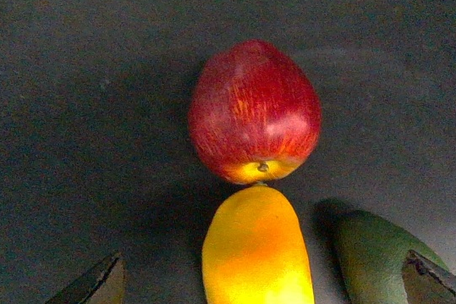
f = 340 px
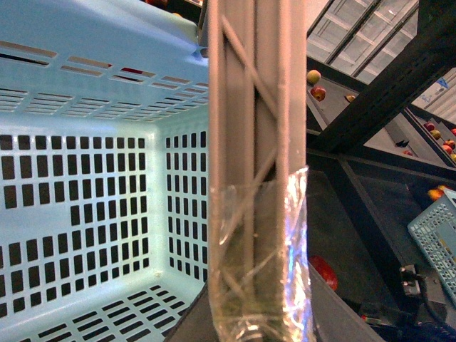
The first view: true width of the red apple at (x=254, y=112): 7.3 centimetres
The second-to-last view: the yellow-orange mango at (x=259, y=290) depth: 16.5 centimetres
